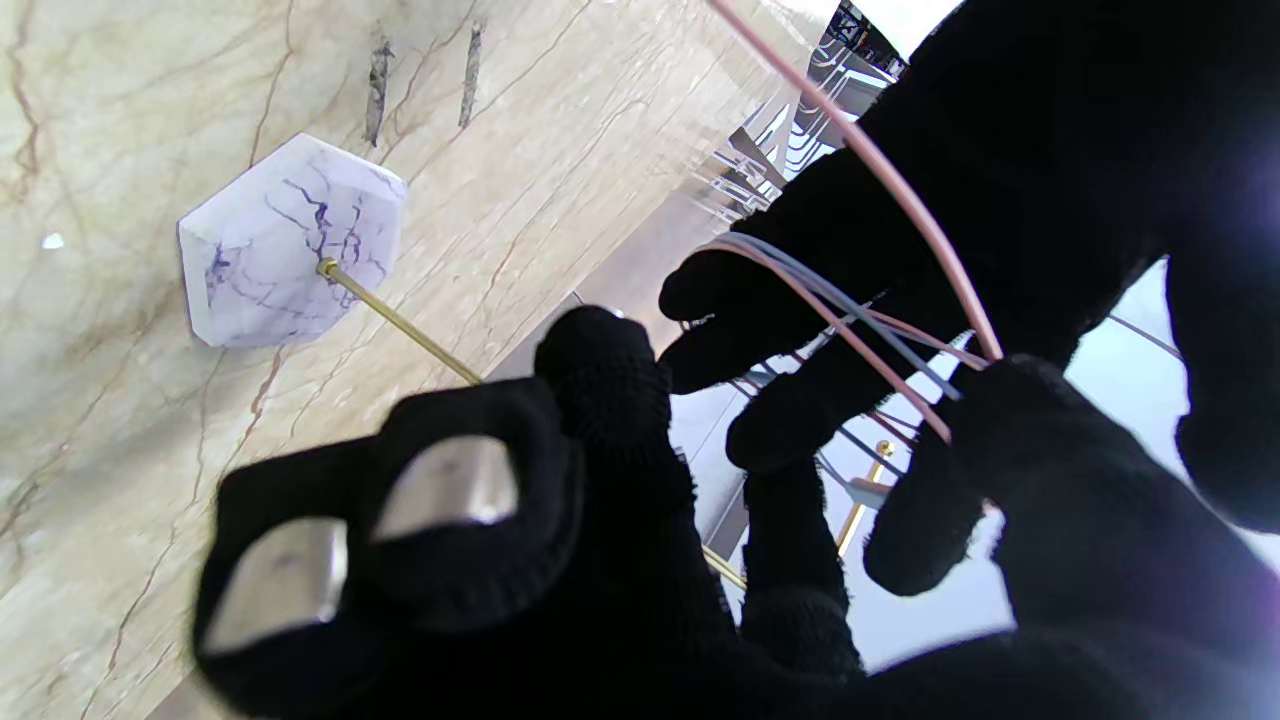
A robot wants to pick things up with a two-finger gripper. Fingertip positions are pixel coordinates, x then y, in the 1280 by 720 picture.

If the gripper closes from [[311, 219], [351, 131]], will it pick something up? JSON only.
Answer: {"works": false, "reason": "finger_hits_object"}

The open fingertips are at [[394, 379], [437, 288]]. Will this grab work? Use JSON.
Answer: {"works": true}

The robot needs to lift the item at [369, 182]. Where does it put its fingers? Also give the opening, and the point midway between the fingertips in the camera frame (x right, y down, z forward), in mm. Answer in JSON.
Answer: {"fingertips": [[388, 357], [433, 306]], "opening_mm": 26, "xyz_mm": [-91, -11, 217]}

